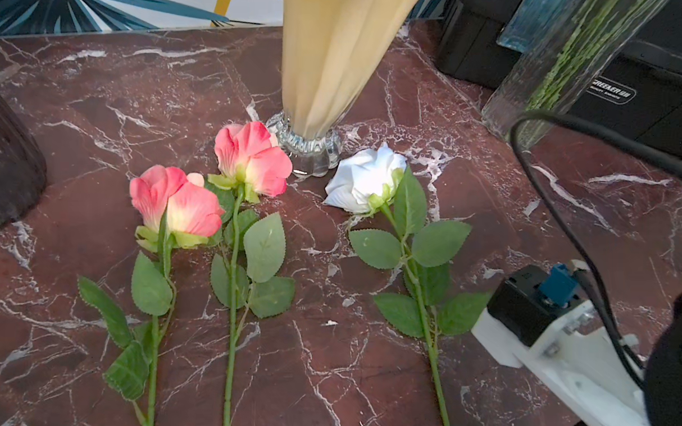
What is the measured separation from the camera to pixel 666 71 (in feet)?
1.732

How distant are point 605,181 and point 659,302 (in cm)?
15.4

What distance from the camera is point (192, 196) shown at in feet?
0.988

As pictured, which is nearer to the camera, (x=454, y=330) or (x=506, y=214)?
(x=454, y=330)

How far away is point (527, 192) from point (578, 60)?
13.6 centimetres

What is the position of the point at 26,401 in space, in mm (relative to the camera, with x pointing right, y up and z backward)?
(-224, -127, -226)

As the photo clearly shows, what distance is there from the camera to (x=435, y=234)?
0.357 metres

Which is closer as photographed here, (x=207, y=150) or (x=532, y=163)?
(x=207, y=150)

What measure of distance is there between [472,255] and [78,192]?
401mm

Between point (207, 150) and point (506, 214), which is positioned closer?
point (207, 150)

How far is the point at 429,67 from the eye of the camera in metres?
0.594

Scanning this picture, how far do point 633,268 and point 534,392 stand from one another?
0.693 feet

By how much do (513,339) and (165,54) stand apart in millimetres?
466

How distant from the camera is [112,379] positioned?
19.9 cm

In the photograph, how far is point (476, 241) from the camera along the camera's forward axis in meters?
0.440

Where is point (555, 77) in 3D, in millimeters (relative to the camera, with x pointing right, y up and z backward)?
(226, 138, -478)

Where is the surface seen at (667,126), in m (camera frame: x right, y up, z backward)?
(0.407, 0.103, -0.589)

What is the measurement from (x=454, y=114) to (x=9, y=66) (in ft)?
1.810

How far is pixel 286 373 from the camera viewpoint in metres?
0.299

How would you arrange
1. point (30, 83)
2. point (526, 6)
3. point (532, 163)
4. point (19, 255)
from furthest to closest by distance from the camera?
point (532, 163), point (526, 6), point (30, 83), point (19, 255)

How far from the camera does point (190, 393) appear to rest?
0.875 ft

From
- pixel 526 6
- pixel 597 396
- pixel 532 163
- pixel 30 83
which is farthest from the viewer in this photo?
pixel 532 163

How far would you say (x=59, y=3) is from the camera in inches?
16.66
